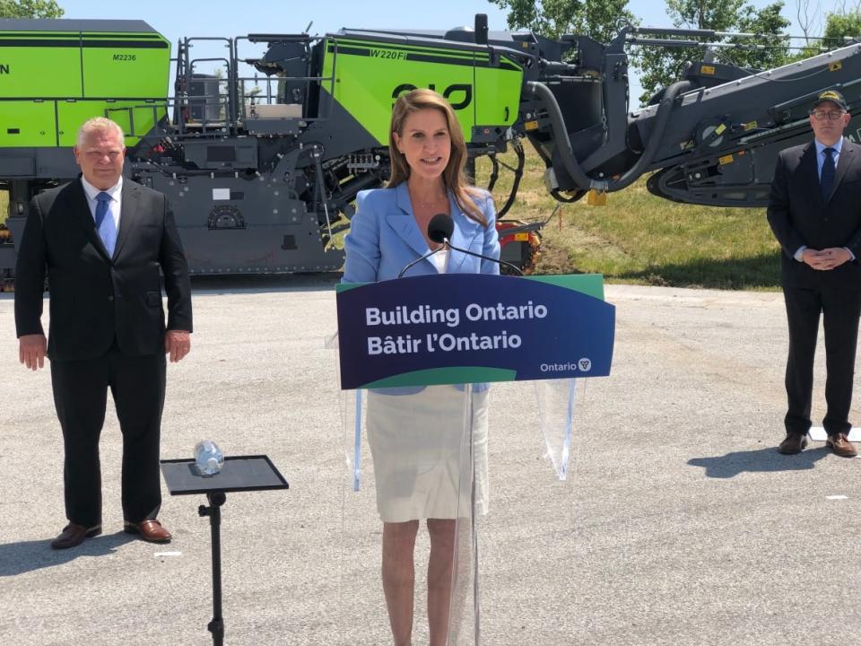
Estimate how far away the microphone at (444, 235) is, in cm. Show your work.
Edge pixels: (427, 233), (522, 270)
Real size parallel to the image plane ~ 28.5 cm
Size in pixels = sqrt((522 - 427)**2 + (270 - 233)**2) = 102 px
Focal length ~ 1140 px
Depth = focal length * real size / size in pixels = 1140 * 28.5 / 102 = 318.5 cm
